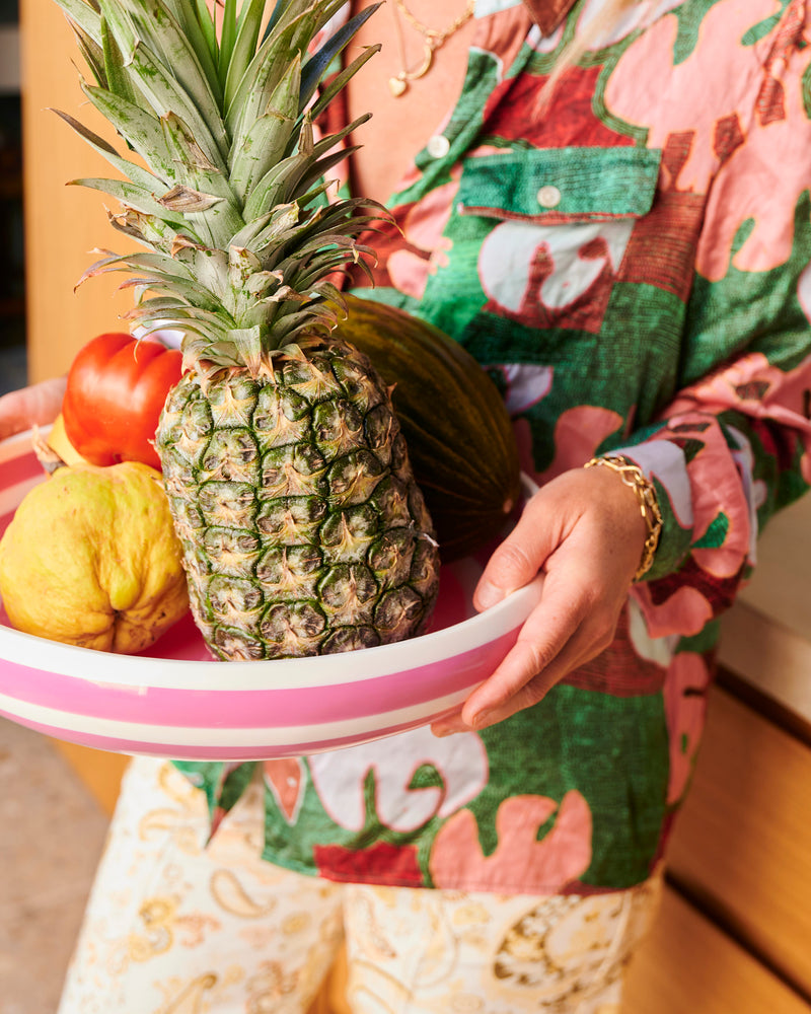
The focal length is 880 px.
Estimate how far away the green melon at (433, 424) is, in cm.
67.3
